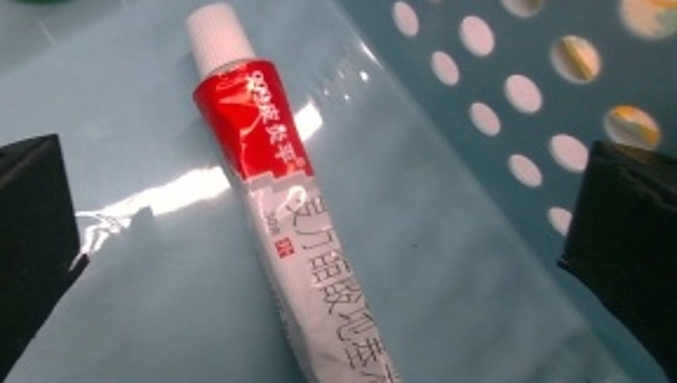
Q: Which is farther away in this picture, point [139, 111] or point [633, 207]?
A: point [139, 111]
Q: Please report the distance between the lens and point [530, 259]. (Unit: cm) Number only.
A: 14.0
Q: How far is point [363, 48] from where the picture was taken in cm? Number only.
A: 14.2
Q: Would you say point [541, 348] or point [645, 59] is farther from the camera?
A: point [541, 348]
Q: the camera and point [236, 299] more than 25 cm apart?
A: no
